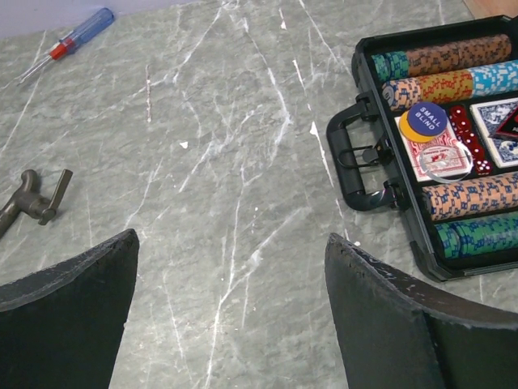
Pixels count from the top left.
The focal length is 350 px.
sideways move needed to align with the blue deck located at (508, 142) in cm? Round it. Tell me briefly. It comes to 32cm to the right.
What depth does the camera see the red deck located at (413, 152) at in cm? Round it. Tell me briefly. Maybe 42cm.
How far must the jaws travel forward to reach the level of the blue deck located at (508, 142) in cm? Round it. Tell me briefly. 24cm.
The red deck located at (413, 152) is on the left or the right of the end effector? Tell me briefly. Pretty sure it's right.
